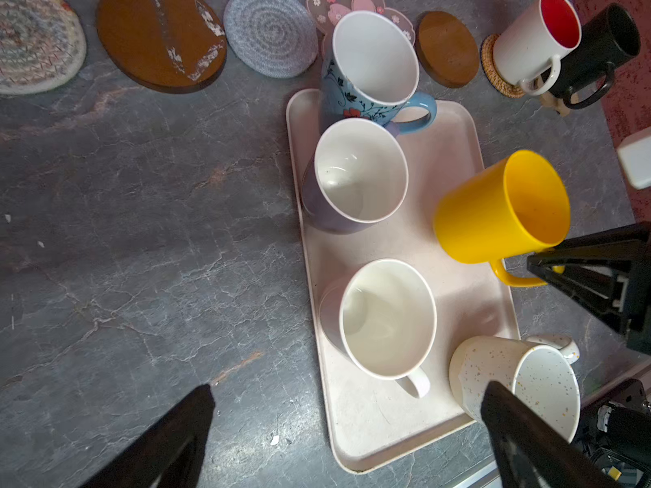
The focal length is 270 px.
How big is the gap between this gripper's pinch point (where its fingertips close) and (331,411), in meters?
0.211

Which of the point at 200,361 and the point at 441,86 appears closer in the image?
the point at 200,361

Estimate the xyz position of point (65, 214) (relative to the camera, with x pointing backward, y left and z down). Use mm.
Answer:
(-248, 216, -23)

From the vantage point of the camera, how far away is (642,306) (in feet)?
0.573

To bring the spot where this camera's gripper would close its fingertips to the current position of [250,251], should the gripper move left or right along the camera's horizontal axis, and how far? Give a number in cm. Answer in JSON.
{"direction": "left", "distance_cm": 8.2}

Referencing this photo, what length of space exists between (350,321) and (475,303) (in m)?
0.178

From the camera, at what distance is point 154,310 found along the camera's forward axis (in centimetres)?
25.5

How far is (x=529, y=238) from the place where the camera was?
0.685 ft

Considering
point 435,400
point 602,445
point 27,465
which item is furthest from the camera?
point 602,445

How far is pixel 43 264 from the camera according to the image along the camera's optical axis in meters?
0.240

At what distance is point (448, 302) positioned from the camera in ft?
1.096

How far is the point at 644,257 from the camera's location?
0.167 metres

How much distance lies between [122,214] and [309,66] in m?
0.247

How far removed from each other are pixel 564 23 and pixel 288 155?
0.451 m

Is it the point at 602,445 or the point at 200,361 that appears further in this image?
the point at 602,445

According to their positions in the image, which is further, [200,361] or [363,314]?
[363,314]

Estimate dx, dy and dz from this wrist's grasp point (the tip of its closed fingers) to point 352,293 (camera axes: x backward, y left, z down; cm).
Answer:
(-19.7, -2.2, 0.0)

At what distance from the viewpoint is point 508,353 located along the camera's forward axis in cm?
25.1

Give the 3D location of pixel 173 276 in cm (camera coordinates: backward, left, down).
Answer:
(-26.2, 13.6, 2.8)

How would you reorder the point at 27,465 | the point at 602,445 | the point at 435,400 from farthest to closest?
the point at 602,445, the point at 435,400, the point at 27,465

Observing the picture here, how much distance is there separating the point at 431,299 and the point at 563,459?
0.515 feet

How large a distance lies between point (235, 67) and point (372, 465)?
417mm

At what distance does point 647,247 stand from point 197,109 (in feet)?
1.291

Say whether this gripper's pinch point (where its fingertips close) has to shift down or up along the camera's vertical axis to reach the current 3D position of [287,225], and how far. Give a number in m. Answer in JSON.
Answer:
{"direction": "up", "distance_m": 0.068}

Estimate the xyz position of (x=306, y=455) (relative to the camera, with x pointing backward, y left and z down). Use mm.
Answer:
(-268, 16, 192)

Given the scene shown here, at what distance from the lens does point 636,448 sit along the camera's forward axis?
12.14 inches

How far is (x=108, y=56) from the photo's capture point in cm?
27.5
